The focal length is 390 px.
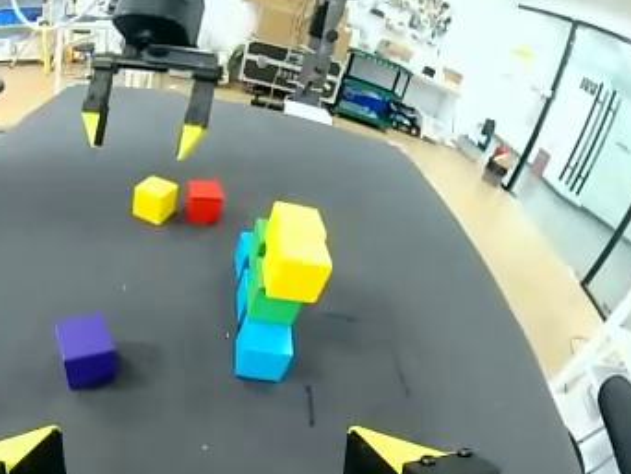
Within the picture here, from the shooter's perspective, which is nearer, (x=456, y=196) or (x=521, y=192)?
(x=456, y=196)

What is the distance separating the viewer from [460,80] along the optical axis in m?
4.362

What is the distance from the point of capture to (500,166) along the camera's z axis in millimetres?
4014

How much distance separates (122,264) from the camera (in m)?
0.279

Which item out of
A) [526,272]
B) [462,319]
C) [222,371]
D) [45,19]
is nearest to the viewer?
[222,371]

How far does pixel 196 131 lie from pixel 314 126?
0.412 metres

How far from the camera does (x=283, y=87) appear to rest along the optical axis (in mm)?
3594

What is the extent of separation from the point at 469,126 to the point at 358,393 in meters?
5.113

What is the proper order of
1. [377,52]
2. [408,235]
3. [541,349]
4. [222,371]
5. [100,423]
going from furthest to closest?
[377,52] → [541,349] → [408,235] → [222,371] → [100,423]

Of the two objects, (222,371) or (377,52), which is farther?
(377,52)

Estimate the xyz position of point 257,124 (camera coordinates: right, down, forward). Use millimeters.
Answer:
(-91, -192, 641)

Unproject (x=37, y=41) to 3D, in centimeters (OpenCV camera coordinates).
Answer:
(-274.4, -229.5, 304.1)

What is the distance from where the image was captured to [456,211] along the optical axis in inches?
115.38

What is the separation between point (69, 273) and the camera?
0.821 ft

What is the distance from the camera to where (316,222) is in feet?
0.793

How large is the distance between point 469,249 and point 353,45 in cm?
411.9

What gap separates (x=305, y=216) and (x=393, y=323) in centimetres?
14.8

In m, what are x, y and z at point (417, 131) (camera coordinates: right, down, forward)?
(1.234, -1.236, 4.372)

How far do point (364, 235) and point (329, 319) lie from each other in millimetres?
157

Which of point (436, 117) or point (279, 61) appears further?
point (436, 117)

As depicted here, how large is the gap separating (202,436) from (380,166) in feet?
1.826

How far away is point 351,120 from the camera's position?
157.21 inches

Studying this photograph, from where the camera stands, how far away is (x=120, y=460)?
0.161m
